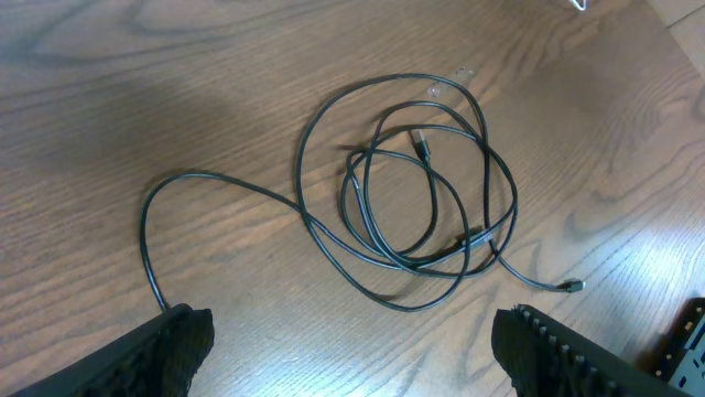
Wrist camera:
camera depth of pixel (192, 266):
31 cm.
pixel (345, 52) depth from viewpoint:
41 cm.
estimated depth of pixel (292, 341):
32 cm.
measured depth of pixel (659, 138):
56 cm.
